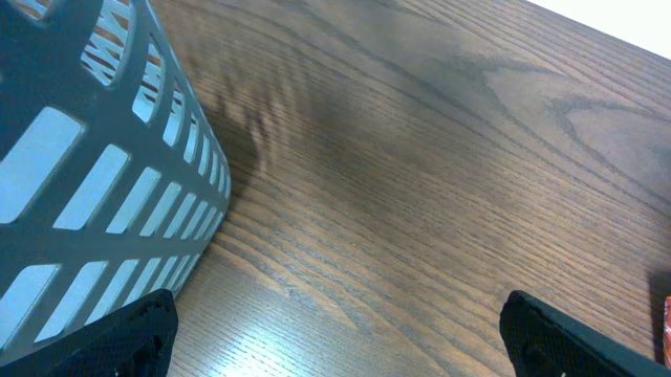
Q: How far forward along the gripper's pointing direction does the grey basket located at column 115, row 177 sit relative to the gripper's fingertips?
A: 0.019 m
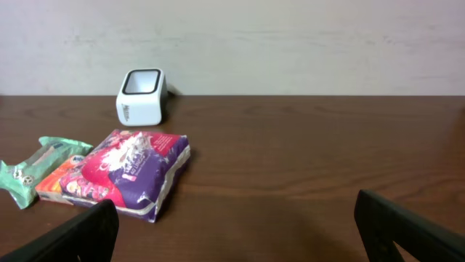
Q: How far forward along the gripper's pointing direction does the green pack located at column 22, row 175 sit relative to the gripper's fingertips?
A: 0.183 m
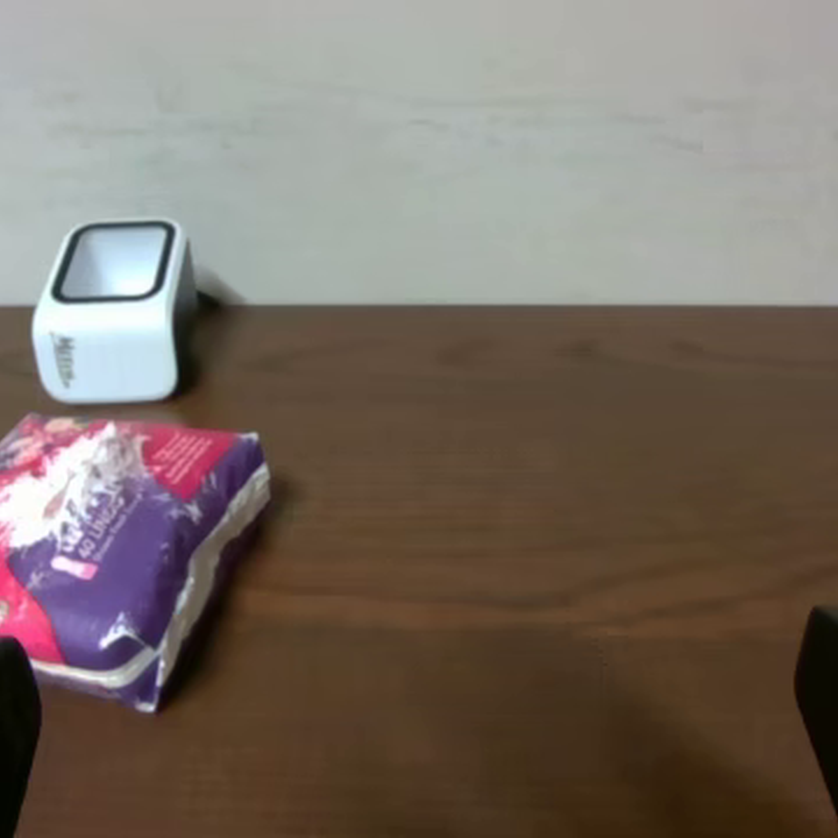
Q: How far forward along the gripper's pointing direction does the purple pack sit relative to the gripper's fingertips?
A: 0.160 m
